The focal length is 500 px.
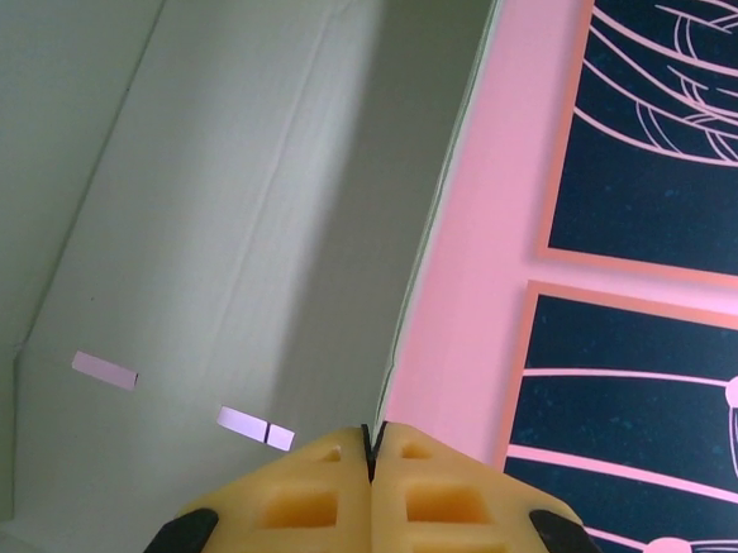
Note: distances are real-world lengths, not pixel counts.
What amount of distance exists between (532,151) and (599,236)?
100 millimetres

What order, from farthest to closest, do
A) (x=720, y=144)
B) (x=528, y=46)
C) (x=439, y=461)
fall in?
(x=528, y=46) → (x=720, y=144) → (x=439, y=461)

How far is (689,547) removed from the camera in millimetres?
398

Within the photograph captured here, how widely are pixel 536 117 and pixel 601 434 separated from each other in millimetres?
292

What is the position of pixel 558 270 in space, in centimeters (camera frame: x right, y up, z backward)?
(17.1, 0.6, -45.2)

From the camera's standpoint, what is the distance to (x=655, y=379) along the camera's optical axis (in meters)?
0.42

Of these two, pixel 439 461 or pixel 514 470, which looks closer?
pixel 439 461

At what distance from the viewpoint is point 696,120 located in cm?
42.7

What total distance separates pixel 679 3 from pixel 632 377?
33.1cm

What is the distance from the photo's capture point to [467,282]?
0.48 meters

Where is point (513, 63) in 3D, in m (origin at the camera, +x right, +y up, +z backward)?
(0.140, 0.206, -0.483)

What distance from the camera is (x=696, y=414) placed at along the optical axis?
1.330 feet

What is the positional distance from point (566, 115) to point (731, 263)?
7.34 inches

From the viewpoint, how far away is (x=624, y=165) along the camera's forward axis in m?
0.44

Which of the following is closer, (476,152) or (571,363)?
(571,363)

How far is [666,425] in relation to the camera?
41.2 centimetres

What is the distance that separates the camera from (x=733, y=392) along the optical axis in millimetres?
398

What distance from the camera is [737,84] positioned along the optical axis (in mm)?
420

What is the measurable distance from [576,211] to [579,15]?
0.19m

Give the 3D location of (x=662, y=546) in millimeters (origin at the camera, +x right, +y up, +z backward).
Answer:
(237, -218, -404)

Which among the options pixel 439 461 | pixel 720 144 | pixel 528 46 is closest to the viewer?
pixel 439 461

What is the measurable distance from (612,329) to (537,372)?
2.88 inches
